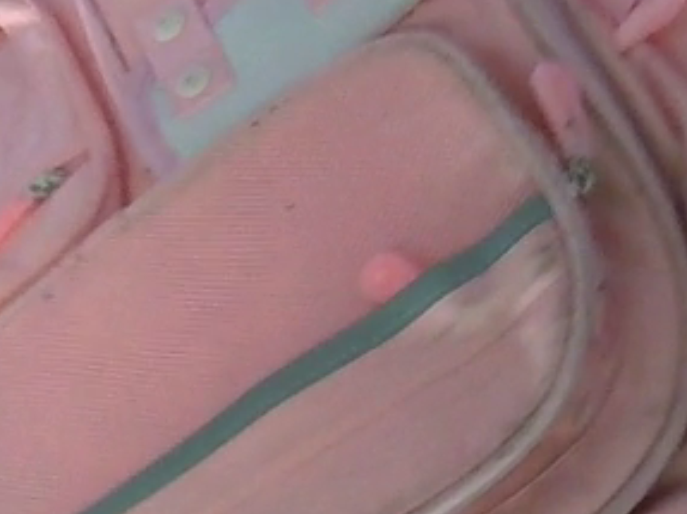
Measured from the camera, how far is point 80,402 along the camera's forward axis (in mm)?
283

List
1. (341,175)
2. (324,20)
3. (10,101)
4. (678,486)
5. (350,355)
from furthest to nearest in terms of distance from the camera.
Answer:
(10,101)
(324,20)
(341,175)
(350,355)
(678,486)

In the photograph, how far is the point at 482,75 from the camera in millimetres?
266

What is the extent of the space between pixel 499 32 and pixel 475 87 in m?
0.022

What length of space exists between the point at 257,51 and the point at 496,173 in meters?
0.113

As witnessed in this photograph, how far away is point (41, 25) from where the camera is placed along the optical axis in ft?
1.277

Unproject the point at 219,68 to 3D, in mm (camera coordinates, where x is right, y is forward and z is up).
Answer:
(-43, 329, 64)

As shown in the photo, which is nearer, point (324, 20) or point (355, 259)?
point (355, 259)

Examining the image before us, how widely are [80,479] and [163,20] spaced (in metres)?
0.174

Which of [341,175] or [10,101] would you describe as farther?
[10,101]

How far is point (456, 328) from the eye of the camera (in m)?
0.232

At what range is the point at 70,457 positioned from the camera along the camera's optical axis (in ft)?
0.904

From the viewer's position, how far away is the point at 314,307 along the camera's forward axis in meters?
0.259

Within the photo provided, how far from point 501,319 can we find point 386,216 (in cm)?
5.1

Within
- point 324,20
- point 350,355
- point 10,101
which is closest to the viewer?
point 350,355

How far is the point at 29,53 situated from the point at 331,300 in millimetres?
199

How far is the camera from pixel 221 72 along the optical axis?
32.8cm

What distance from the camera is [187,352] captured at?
0.272 metres

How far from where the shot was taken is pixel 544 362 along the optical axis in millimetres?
216

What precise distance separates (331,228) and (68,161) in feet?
0.421

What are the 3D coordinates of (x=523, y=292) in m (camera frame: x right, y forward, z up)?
(0.044, 0.227, -0.009)

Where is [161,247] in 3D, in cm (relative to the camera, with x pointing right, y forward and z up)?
(-5.7, 29.6, 0.2)

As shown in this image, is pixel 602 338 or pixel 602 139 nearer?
pixel 602 338
